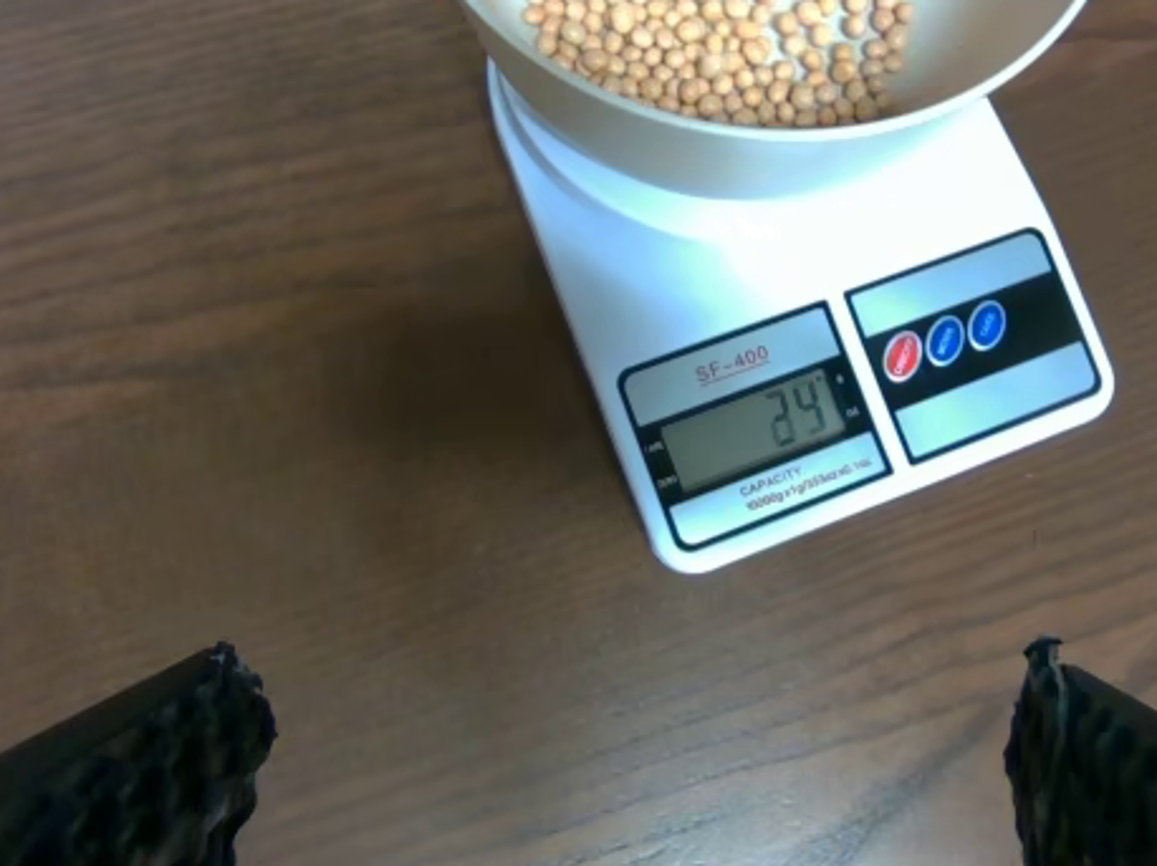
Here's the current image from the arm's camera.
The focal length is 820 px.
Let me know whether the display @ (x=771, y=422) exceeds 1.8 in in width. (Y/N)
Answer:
N
